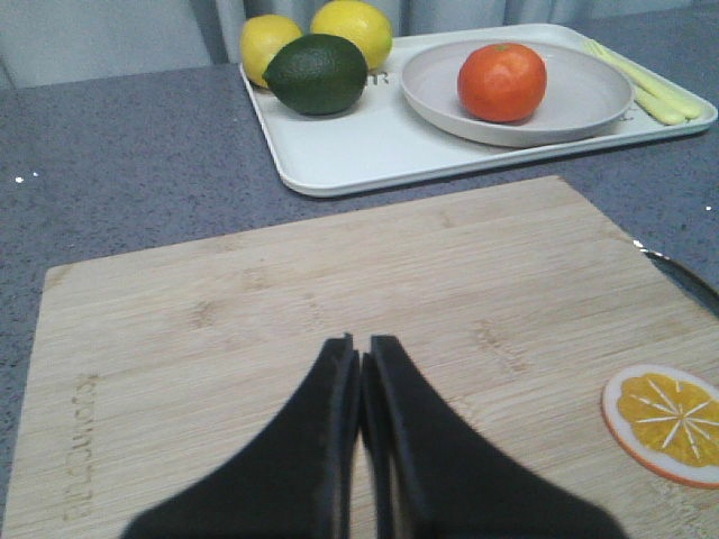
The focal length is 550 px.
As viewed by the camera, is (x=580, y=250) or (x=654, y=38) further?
(x=654, y=38)

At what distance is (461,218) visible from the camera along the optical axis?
0.343 meters

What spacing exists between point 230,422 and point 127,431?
0.041 m

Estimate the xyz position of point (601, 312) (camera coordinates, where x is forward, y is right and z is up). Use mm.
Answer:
(283, 122, -33)

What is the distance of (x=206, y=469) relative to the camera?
214mm

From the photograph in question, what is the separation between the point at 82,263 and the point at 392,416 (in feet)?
0.893

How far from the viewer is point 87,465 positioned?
0.215 meters

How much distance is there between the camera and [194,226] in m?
0.359

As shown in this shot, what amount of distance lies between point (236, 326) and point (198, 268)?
0.050 metres

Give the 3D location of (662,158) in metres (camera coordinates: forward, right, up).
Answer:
(0.433, 0.234, 0.068)

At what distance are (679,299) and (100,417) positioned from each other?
0.931 feet

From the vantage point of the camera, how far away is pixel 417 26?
2.054 feet

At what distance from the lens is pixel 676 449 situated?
0.721ft

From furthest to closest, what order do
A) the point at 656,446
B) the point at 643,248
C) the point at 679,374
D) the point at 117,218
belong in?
the point at 117,218, the point at 643,248, the point at 679,374, the point at 656,446

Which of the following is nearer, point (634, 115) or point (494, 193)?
point (494, 193)

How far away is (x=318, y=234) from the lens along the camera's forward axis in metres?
0.329

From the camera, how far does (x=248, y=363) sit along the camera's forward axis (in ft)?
0.834

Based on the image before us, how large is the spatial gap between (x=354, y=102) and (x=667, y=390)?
32.5cm

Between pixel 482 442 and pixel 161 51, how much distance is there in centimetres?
55.6

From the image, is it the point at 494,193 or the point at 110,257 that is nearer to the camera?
the point at 110,257

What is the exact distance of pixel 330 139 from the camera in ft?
1.452

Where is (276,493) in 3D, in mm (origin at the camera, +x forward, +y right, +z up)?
(64, -9, -28)

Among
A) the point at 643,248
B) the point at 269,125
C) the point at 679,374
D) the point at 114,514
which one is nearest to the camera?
the point at 114,514
